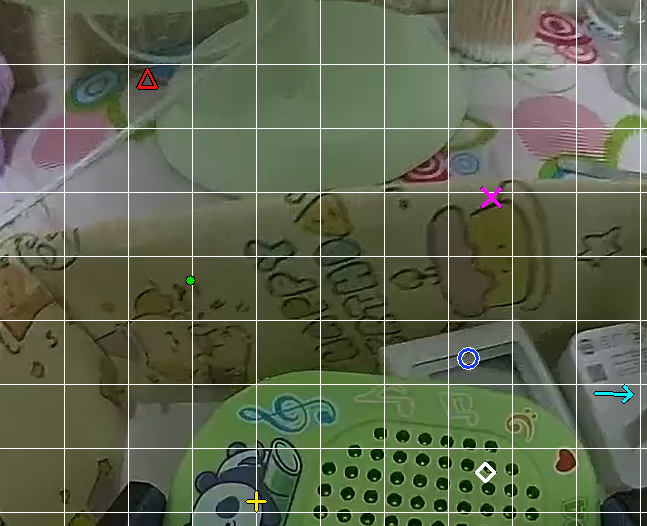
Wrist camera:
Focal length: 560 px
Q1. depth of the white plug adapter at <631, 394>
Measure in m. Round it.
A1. 0.13

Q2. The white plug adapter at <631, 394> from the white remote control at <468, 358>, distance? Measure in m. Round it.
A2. 0.05

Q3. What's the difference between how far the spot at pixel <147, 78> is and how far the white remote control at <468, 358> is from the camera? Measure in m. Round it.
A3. 0.21

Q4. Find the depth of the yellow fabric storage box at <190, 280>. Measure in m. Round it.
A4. 0.14

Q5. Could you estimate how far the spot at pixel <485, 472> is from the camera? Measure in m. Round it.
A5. 0.11

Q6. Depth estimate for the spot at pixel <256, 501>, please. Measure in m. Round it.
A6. 0.11

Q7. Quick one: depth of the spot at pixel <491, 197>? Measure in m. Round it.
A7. 0.13

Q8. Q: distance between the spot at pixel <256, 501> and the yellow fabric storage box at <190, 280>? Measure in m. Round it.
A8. 0.06

